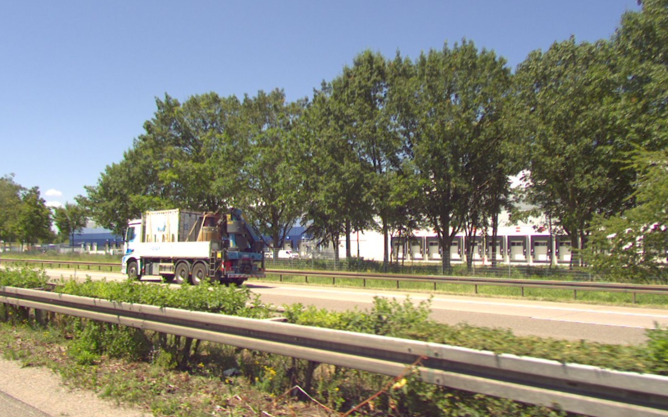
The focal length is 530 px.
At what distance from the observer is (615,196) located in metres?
46.5

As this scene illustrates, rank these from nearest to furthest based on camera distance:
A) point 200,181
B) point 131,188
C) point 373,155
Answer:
point 373,155
point 200,181
point 131,188

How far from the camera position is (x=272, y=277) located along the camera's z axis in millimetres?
22095

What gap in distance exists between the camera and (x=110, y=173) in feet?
215

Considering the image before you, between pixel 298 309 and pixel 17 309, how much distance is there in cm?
676

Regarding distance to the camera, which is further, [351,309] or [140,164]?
[140,164]

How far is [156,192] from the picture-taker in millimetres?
72525

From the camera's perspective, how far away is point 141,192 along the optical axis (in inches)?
2668

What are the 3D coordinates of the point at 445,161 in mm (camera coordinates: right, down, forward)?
(9260, -3756, 44627)

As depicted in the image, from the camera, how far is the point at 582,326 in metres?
11.7

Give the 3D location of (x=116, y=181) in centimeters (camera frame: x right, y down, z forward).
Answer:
(-2714, -323, 6451)

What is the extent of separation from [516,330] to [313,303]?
7.10 meters

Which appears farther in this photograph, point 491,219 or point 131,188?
point 131,188

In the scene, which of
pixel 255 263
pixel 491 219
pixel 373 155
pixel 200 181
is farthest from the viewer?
pixel 200 181

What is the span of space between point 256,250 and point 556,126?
2233cm

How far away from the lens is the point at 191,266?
2460 centimetres

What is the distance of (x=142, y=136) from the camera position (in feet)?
198

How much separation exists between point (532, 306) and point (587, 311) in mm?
1908

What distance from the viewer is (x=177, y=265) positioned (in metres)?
25.3

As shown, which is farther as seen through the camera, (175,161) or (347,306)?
(175,161)

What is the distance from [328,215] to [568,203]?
20.4 m

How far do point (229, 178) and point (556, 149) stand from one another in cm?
2937

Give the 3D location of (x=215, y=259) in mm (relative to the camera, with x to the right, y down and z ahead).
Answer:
(-5336, 2247, 23303)
